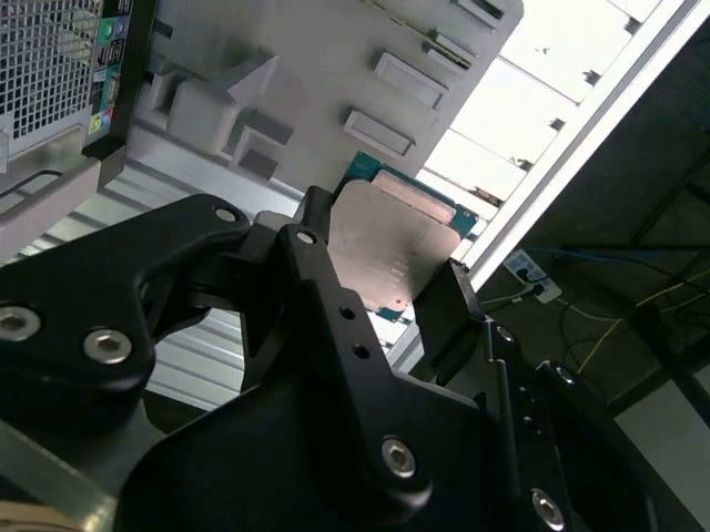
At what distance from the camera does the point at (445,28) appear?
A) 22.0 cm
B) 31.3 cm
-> B
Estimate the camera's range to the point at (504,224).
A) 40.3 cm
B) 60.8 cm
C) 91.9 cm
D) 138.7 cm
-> A
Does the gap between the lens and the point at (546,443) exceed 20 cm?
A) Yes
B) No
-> B
